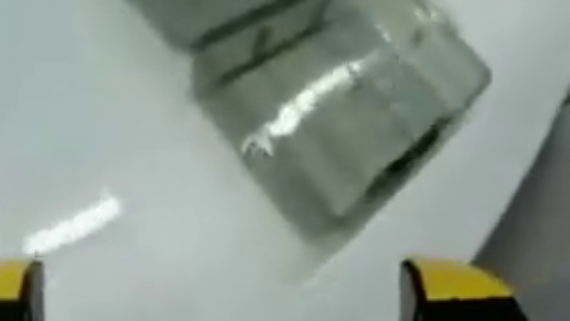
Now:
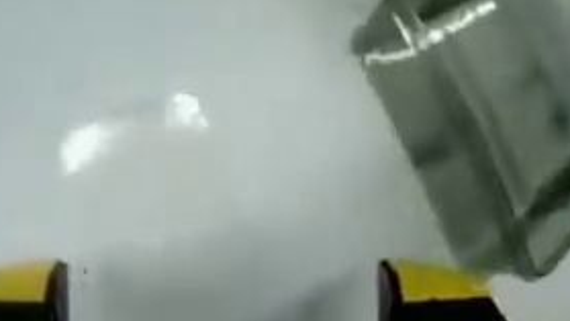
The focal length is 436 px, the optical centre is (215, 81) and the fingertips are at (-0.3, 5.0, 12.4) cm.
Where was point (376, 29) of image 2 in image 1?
[199, 82]
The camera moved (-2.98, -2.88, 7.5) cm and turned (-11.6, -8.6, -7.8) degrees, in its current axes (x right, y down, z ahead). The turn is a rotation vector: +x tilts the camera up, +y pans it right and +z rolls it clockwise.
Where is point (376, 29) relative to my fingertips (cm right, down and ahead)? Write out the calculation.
Same point in image 1: (199, 82)
Lens distortion: too large to triangulate
Estimated depth ≈ 15.5 cm
Right of the camera ≈ 6.0 cm
Down from the camera ≈ -1.9 cm
Offset = (right, down, depth) - fingertips = (6.0, -1.9, 15.5) - (-0.3, 5.0, 12.4) = (6.3, -6.9, 3.1) cm
If I closed now, would that point be between the fingertips? no
